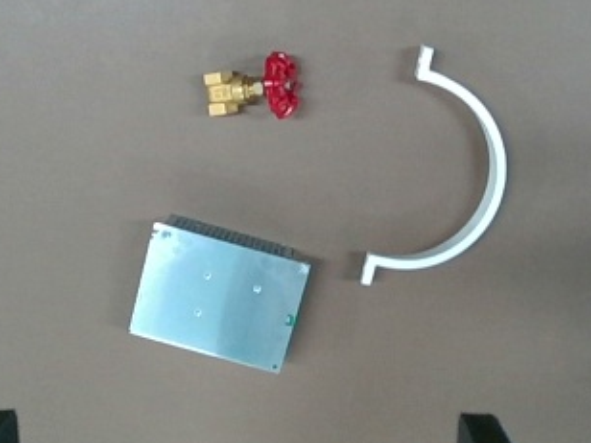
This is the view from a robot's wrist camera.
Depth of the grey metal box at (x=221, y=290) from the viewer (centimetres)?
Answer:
I'd estimate 60.5 cm.
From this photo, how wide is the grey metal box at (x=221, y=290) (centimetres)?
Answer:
That'd be about 13.0 cm.
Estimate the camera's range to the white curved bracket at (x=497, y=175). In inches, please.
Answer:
I'd say 23.3 in.
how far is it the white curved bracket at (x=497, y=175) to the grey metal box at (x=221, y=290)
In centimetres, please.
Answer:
That's roughly 24.0 cm.
